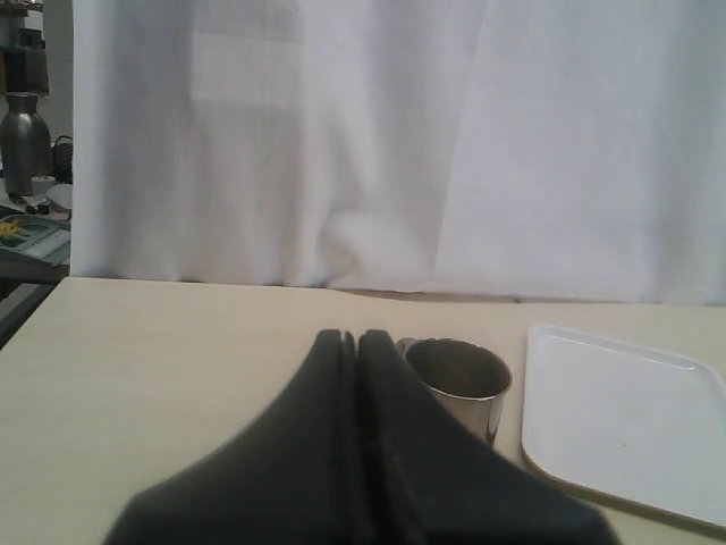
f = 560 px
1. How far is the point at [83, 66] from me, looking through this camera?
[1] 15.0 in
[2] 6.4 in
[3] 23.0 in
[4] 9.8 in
3
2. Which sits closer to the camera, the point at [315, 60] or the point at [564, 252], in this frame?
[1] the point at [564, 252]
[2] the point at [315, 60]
2
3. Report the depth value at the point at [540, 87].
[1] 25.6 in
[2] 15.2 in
1
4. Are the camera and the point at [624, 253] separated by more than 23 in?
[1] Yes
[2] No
1
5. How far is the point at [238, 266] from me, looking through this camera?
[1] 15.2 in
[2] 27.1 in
2
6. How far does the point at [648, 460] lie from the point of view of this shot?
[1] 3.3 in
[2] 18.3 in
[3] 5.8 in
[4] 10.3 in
2
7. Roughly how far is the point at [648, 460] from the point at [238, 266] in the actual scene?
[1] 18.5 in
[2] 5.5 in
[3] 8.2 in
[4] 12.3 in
1
